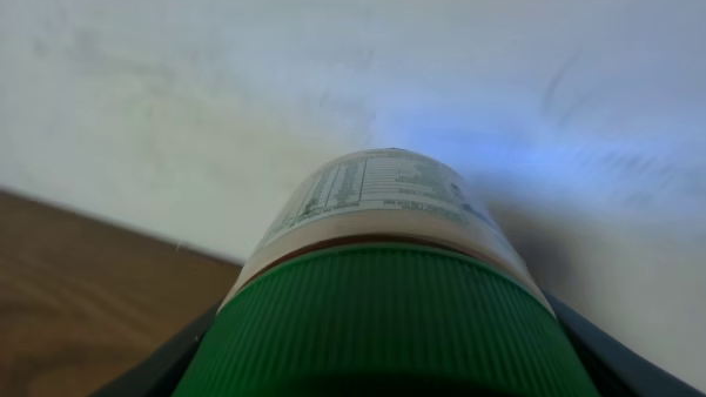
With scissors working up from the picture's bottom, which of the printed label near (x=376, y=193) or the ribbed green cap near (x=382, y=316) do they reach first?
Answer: the ribbed green cap
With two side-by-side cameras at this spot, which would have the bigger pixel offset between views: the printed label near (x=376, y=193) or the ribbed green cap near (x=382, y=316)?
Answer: the ribbed green cap
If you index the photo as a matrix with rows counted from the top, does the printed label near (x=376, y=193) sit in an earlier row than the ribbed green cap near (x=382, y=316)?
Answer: yes
